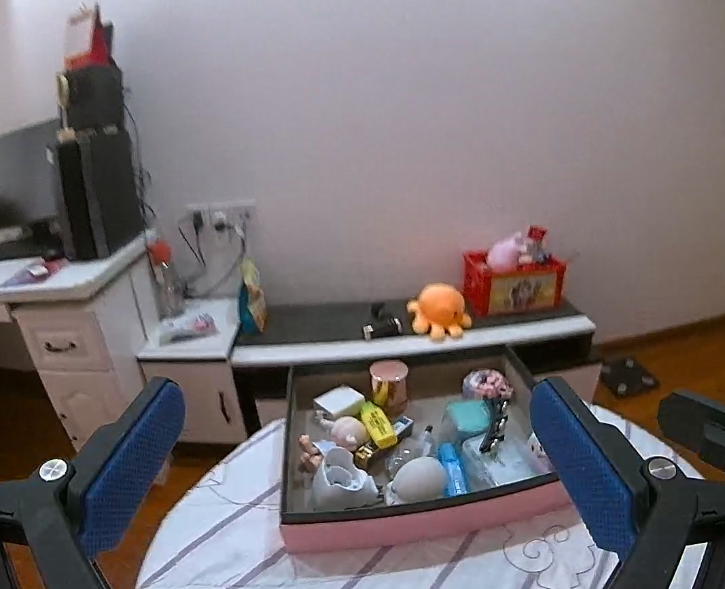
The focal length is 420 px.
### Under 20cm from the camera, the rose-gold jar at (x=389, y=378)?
No.

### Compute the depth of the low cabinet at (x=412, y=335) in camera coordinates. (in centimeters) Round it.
~127cm.

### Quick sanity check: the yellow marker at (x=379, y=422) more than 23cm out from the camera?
Yes.

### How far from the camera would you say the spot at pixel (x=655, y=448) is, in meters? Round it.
~0.37m.

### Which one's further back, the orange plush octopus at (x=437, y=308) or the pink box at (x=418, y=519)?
The orange plush octopus.

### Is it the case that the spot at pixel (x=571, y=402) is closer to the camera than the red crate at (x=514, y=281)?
Yes.

